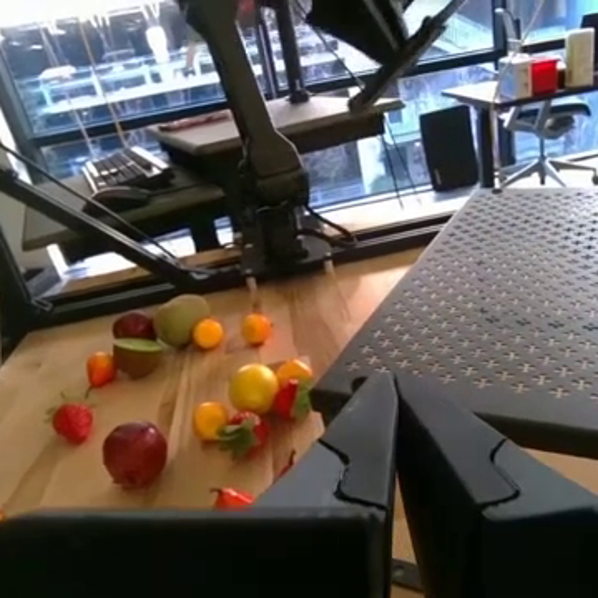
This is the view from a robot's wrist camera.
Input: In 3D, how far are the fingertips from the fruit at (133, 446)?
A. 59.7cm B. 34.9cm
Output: B. 34.9cm
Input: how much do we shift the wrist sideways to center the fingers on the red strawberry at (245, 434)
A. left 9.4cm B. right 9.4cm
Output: A. left 9.4cm
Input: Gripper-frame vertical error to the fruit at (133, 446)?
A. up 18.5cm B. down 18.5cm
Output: B. down 18.5cm
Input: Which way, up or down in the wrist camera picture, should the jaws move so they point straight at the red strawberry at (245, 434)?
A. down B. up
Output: A. down
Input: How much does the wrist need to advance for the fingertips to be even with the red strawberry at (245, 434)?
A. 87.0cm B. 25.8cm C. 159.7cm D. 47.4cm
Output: B. 25.8cm
